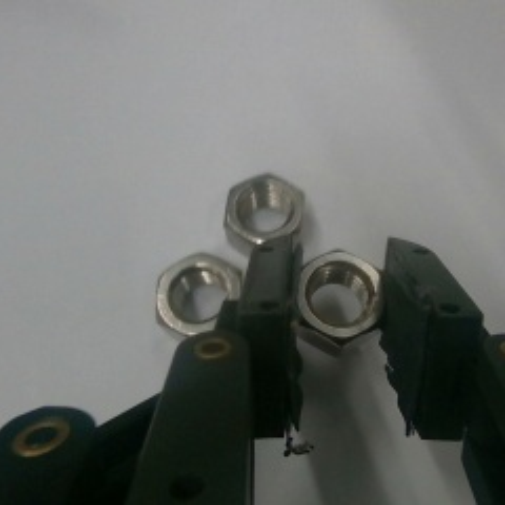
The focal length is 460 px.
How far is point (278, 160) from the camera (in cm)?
14.2
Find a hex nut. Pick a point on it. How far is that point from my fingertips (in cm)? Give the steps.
Where the fingertips would meet: at (330, 278), depth ≈ 11.2 cm
Hex nut: at (335, 268), depth ≈ 10.0 cm
Forward = object depth - fingertip depth = 10.0 - 11.2 = -1.2 cm
Right of the fingertips ≈ 0.0 cm
Down from the fingertips ≈ -0.3 cm
Straight-line distance = √(forward² + right² + down²) = √((-1.2)² + 0.0² + (-0.3)²) = 1.2 cm
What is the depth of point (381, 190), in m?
0.137
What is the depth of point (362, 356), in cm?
10.5
